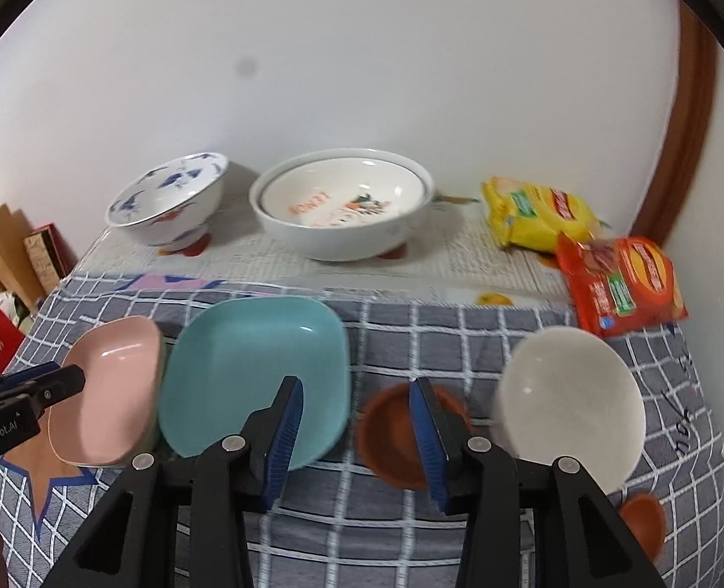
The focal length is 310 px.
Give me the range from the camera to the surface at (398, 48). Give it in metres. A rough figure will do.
0.29 metres

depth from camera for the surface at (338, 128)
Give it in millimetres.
368 millimetres

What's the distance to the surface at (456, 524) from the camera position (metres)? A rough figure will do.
0.14 metres

